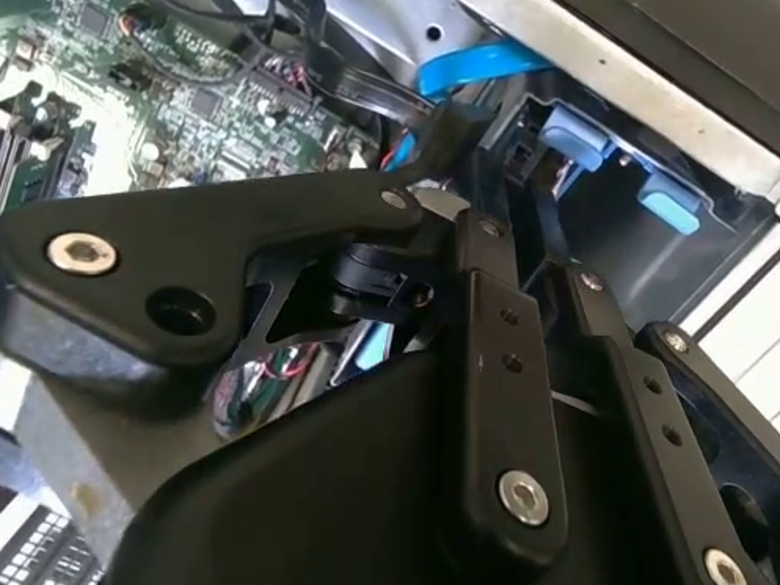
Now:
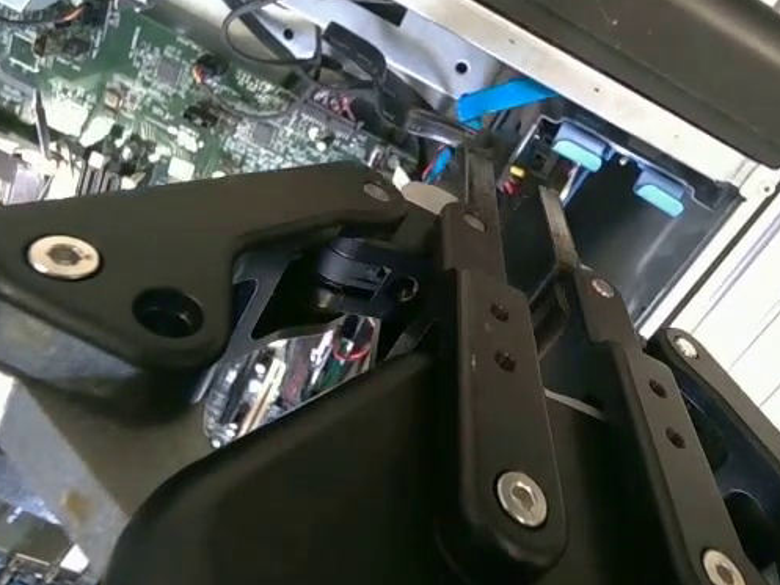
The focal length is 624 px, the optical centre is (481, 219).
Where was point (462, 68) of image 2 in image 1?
[434, 34]
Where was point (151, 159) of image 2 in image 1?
[72, 123]
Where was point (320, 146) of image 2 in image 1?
[270, 122]
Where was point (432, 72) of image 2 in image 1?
[396, 37]
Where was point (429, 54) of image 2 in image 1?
[393, 12]
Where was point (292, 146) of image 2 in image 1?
[238, 120]
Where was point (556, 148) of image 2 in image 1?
[545, 138]
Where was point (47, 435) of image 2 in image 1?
on the gripper
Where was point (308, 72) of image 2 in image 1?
[259, 35]
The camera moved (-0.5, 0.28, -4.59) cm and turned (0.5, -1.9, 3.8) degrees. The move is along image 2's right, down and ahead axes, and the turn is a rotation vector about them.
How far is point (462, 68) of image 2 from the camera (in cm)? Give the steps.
Match in image 1: (434, 34)
Lens distortion: small
With the camera's turn undone = (434, 34) rotated by (-0.5, 1.9, -3.8) degrees = (443, 43)
Shift in y = 43 − 68 = -25 px
Pixels from centre = 43 − 219 = -176 px
Depth = (focal length × move down − pixels from centre × move ahead) ÷ shift = (624 × 0.28 − (-176) × (-4.59)) ÷ (-25) = (174.72 − 807.84) ÷ (-25) = -633.12 ÷ (-25) = 25.3 cm
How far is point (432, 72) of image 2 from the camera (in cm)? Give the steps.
Match in image 1: (396, 37)
Lens distortion: small
With the camera's turn undone = (396, 37) rotated by (-0.5, 1.9, -3.8) degrees = (406, 49)
Shift in x = 406 − 432 = -26 px
Pixels from centre = 406 − 481 = -75 px
Depth = (focal length × move right − pixels from centre × move ahead) ÷ shift = (624 × (-0.5) − (-75) × (-4.59)) ÷ (-26) = (-312 − 344.25) ÷ (-26) = -656.25 ÷ (-26) = 25.2 cm
